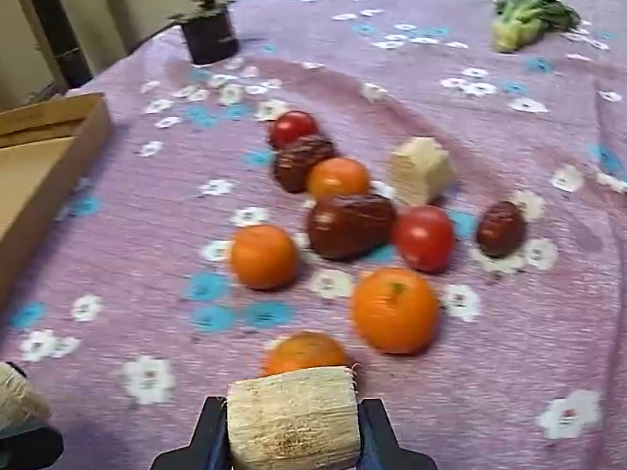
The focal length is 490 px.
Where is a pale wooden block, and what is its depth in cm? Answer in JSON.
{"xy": [292, 425], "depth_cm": 10.6}
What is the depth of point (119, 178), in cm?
34.9
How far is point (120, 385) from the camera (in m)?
0.22
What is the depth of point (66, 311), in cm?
26.0
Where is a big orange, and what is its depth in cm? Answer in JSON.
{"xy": [394, 303], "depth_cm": 18.6}
